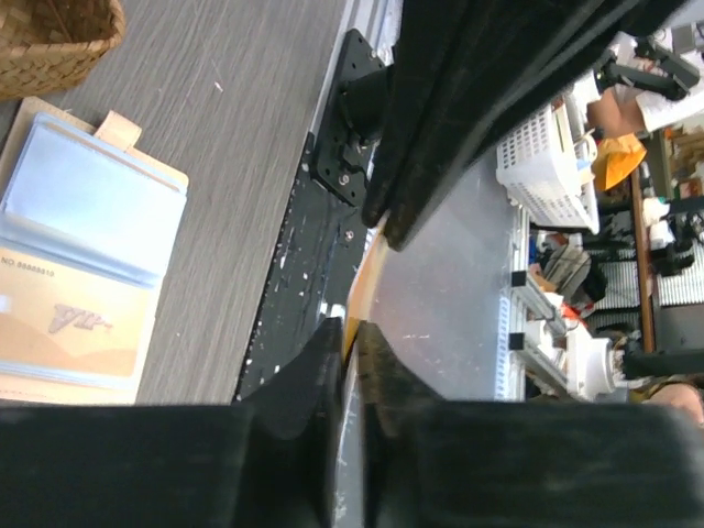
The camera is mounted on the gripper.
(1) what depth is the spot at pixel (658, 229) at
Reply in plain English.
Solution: The estimated depth of the spot at pixel (658, 229) from the camera is 266.7 centimeters.
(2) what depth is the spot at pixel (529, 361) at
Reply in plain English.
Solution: The estimated depth of the spot at pixel (529, 361) from the camera is 83.5 centimeters.
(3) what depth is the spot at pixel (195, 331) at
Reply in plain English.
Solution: The estimated depth of the spot at pixel (195, 331) from the camera is 32.8 centimeters.
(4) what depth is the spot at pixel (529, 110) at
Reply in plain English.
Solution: The estimated depth of the spot at pixel (529, 110) from the camera is 12.7 centimeters.
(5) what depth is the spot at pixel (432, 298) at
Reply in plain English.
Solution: The estimated depth of the spot at pixel (432, 298) from the camera is 60.4 centimeters.
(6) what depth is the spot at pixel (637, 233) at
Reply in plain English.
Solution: The estimated depth of the spot at pixel (637, 233) from the camera is 266.0 centimeters.
